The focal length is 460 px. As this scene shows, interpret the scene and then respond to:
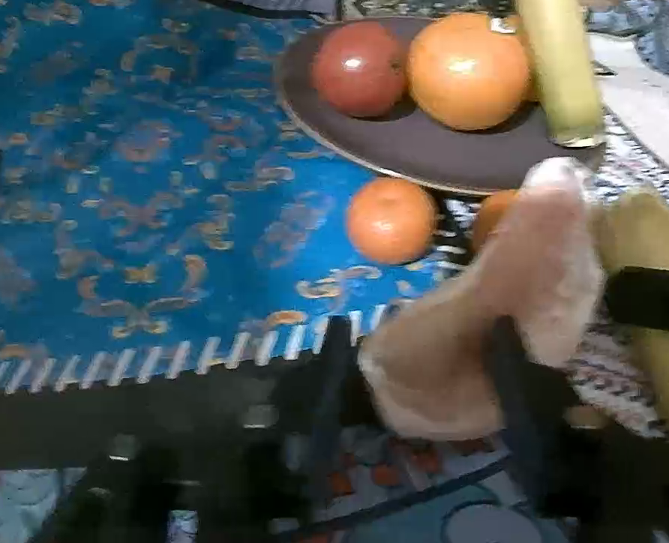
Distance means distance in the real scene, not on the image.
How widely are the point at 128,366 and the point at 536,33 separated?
9.35 inches

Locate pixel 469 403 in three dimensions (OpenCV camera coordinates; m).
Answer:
(0.036, 0.037, 0.119)

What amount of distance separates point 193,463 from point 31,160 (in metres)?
0.202

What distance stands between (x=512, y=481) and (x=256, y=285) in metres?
0.112

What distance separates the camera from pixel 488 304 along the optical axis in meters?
0.125

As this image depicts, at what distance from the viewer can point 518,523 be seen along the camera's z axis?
0.110 m

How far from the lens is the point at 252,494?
7.1cm

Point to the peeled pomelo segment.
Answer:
(499,299)

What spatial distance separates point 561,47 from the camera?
7.67 inches

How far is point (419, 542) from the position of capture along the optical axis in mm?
107

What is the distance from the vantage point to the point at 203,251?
0.181 m

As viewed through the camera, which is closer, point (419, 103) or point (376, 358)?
point (376, 358)

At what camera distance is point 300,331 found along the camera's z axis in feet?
0.521

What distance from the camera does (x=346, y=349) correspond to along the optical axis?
0.116 metres

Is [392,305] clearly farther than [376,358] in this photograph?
Yes

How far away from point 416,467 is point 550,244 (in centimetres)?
8.1

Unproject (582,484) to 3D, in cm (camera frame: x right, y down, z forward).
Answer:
(3.9, 3.8, 6.4)

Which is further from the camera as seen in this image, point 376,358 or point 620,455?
point 376,358
